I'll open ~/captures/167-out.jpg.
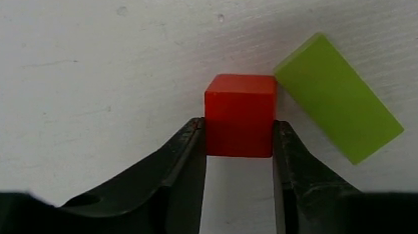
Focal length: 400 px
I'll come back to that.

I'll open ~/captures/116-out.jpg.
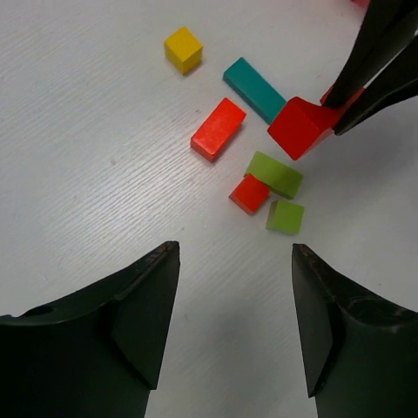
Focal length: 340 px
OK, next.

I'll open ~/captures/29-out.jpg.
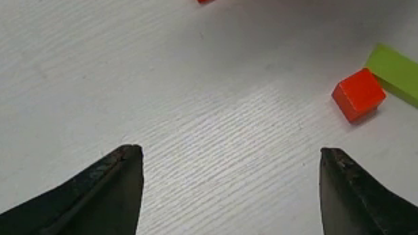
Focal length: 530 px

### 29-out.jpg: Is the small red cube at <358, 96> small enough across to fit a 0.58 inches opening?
no

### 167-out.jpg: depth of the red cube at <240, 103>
Depth: 5.6 inches.

